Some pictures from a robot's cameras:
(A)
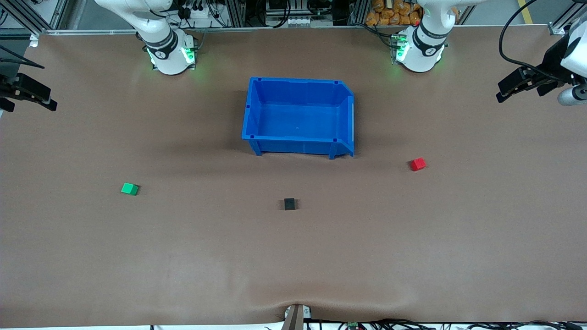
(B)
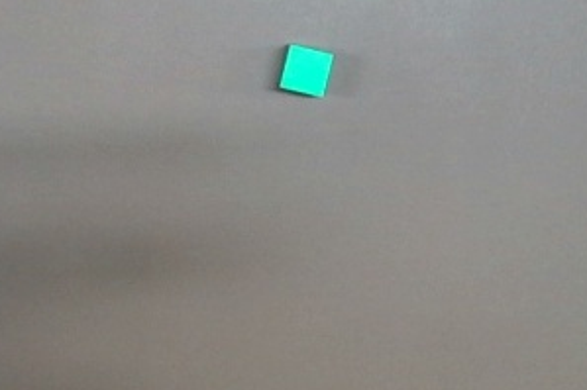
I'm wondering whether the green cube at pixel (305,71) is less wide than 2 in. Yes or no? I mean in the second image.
Yes.
